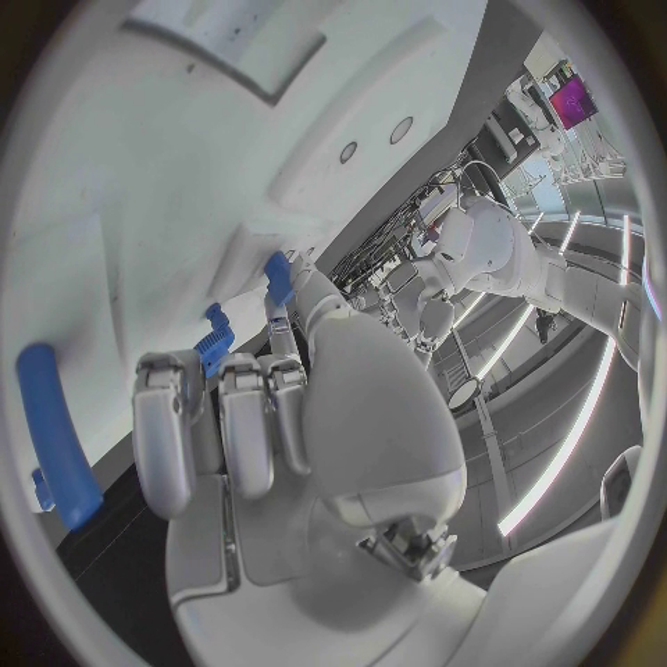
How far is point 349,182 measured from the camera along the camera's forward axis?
11.9 centimetres

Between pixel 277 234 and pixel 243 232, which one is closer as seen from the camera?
pixel 243 232

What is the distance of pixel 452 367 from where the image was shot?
3.782 m

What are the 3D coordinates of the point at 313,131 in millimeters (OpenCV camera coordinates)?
(-6, -72, 65)

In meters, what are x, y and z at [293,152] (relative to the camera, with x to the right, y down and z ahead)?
(-0.016, -0.067, 0.070)

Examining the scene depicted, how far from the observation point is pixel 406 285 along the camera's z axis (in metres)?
0.243

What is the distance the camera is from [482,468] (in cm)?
190.7

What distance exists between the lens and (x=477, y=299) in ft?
12.028

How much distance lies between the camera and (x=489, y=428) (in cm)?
182.1

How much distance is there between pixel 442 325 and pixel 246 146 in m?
0.223

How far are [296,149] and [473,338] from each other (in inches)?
196.54

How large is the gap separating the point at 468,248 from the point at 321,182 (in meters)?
0.181

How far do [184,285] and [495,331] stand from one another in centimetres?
491.0

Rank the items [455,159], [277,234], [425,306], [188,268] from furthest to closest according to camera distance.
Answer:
[455,159] → [425,306] → [277,234] → [188,268]

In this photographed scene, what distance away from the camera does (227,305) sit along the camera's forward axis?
0.143 meters

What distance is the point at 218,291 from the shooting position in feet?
0.350

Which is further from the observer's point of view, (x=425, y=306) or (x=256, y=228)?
(x=425, y=306)

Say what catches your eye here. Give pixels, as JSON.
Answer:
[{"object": "long blue cylinder", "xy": [56, 432]}]
